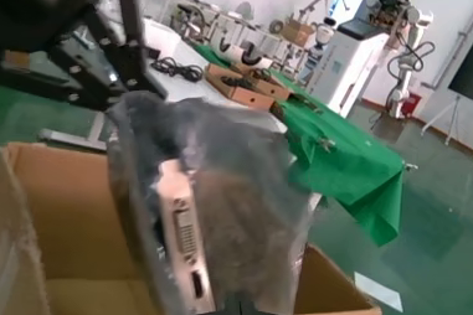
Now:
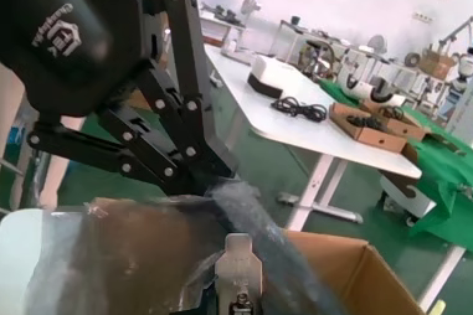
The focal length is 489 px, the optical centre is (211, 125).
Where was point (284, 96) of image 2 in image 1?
[163, 56]
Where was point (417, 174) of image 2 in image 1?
[283, 129]
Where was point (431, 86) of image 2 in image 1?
[292, 52]
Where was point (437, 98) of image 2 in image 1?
[297, 64]
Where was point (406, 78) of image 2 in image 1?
[270, 44]
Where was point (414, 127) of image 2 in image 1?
[279, 87]
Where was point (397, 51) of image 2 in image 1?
[263, 18]
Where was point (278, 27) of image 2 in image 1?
out of view
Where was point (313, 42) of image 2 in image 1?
[184, 7]
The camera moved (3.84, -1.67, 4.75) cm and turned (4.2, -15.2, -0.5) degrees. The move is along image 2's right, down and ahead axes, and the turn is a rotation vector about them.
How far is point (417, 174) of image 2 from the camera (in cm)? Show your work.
Same point in image 1: (283, 129)
Lens distortion: small
With the camera's turn undone = (283, 129) rotated by (-4.2, 15.2, 0.5) degrees = (425, 168)
Parallax in x = 425 - 417 = 8 px, too small to triangulate
Depth: about 150.8 cm
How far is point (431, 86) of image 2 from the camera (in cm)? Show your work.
Same point in image 1: (292, 52)
Lens distortion: small
With the camera's turn undone = (292, 52) rotated by (-4.2, 15.2, 0.5) degrees = (434, 85)
Parallax in x = 434 - 431 = 3 px, too small to triangulate
Depth: about 591.1 cm
